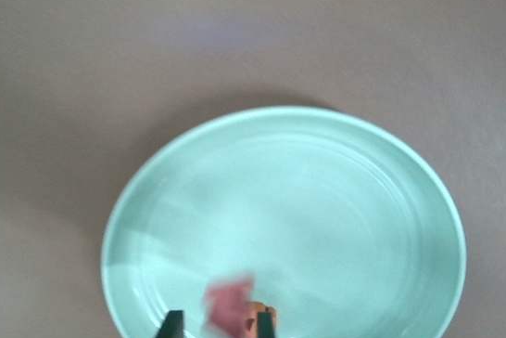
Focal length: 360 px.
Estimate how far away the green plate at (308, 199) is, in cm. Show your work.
Physical size ≈ 19.2 cm
Opposite edges: (103, 288), (459, 219)
Apparent size = √((459 − 103)² + (288 − 219)²) = 363 px
Depth = focal length × physical size ÷ apparent size = 360 × 19.2 ÷ 363 = 19.0 cm
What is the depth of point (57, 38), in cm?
17.7
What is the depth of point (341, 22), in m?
0.172
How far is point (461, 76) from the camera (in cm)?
18.0
